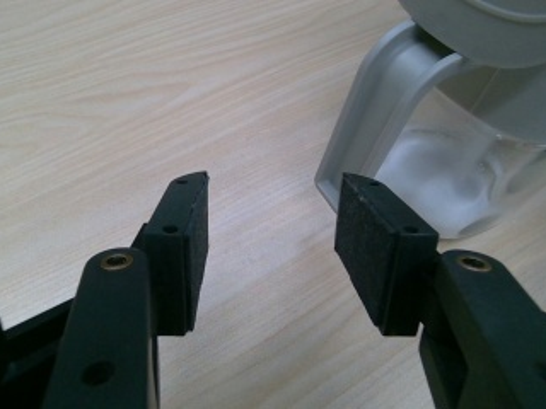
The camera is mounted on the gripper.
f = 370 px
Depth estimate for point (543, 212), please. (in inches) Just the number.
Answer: 7.9
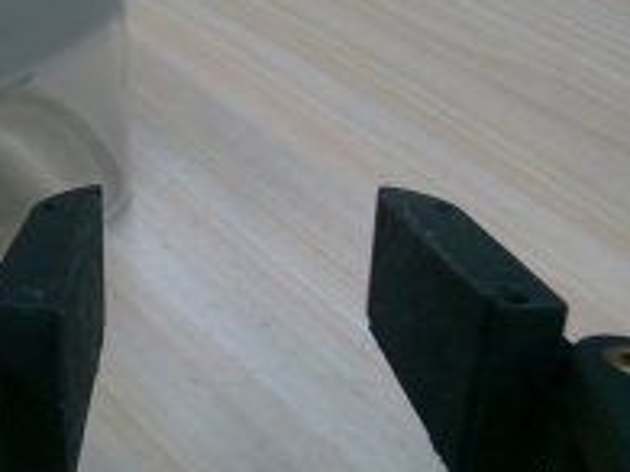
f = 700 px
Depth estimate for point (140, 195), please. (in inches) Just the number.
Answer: 7.9
